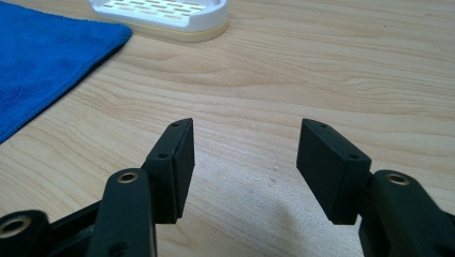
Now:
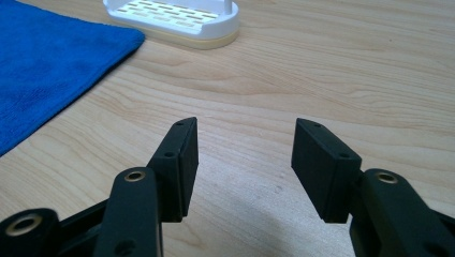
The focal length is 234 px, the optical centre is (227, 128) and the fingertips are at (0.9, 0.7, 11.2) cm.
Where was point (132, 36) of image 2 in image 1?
[117, 31]
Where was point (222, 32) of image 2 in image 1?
[211, 24]
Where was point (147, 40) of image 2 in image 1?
[134, 35]
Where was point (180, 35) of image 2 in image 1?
[168, 29]
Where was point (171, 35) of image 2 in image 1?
[158, 29]
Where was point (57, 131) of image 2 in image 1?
[39, 131]
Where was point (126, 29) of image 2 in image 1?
[111, 24]
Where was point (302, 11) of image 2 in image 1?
[292, 0]
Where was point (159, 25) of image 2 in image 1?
[146, 19]
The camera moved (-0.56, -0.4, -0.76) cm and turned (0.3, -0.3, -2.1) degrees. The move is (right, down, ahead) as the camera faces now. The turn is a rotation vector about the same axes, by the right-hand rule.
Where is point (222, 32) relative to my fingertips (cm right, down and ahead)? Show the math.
Same point in image 1: (211, 24)
Lens distortion: small
With the camera's turn undone = (211, 24) rotated by (-0.3, 0.3, 2.1) degrees = (216, 25)
Disparity in y = 25 - 32 = -7 px, too small to triangulate
Depth: about 22.8 cm
Right of the camera = (x - centre x) * depth / focal length = (222 - 227) * 22.8 / 234 = -0.5 cm
Down from the camera = (y - centre y) * depth / focal length = (32 - 128) * 22.8 / 234 = -9.4 cm
From the fingertips = (right, down, depth) - fingertips = (-0.5, -9.4, 22.8) - (0.9, 0.7, 11.2) = (-1.4, -10.1, 11.6) cm
Would the fingertips close on that exact spot? no
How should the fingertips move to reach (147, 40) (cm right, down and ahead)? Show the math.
Same point in image 1: (134, 35)
Lens distortion: small
With the camera's turn undone = (134, 35) rotated by (-0.3, 0.3, 2.1) degrees = (139, 33)
Disparity in x = 139 - 147 = -8 px, too small to triangulate
Depth: about 25.3 cm
Right of the camera = (x - centre x) * depth / focal length = (147 - 227) * 25.3 / 234 = -8.6 cm
Down from the camera = (y - centre y) * depth / focal length = (40 - 128) * 25.3 / 234 = -9.5 cm
From the fingertips = (right, down, depth) - fingertips = (-8.6, -9.5, 25.3) - (0.9, 0.7, 11.2) = (-9.5, -10.2, 14.1) cm
Would the fingertips close on that exact spot? no
